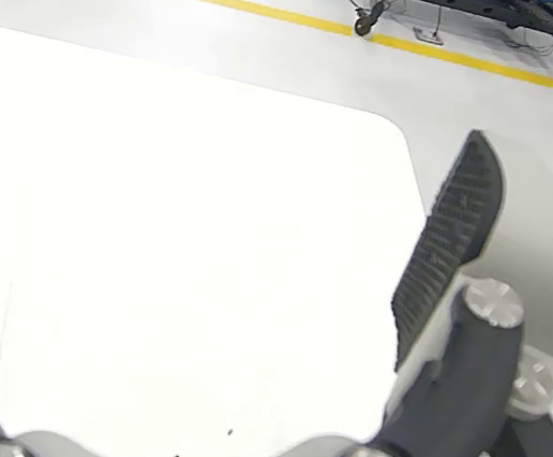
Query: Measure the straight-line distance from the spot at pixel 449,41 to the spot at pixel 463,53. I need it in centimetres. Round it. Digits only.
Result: 9
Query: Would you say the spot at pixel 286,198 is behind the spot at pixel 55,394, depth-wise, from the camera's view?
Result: yes
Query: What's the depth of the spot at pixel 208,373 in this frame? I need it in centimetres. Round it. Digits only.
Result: 31
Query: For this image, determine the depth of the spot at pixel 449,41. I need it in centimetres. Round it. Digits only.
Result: 220
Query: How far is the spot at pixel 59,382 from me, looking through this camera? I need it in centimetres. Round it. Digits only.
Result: 28
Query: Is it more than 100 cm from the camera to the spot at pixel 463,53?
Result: yes
